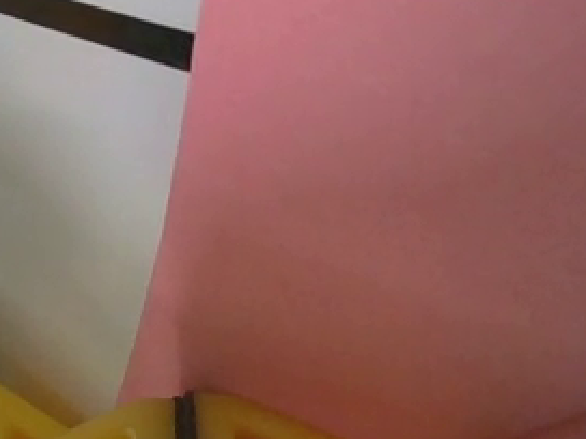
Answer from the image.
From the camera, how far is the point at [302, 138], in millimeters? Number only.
75
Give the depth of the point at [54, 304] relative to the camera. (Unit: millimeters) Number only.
109
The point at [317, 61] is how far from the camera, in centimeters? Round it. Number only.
7
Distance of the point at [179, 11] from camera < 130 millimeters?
Yes
